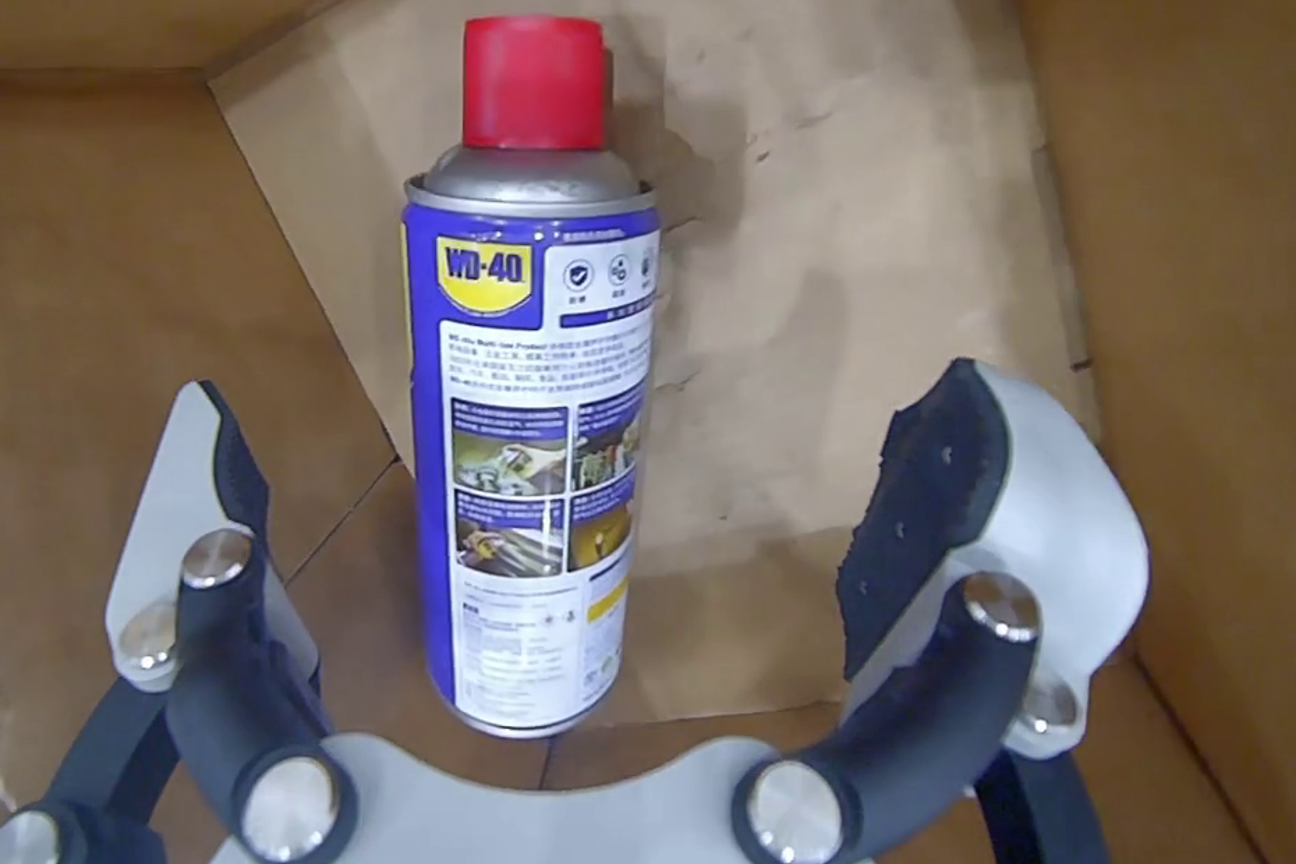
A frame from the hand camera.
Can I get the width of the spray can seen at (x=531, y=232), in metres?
Around 0.059 metres.
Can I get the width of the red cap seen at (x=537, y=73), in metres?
Around 0.032 metres.
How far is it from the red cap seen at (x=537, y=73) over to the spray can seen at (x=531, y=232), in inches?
Around 1.4 inches.
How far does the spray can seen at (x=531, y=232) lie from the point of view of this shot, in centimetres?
Around 14.2 centimetres.
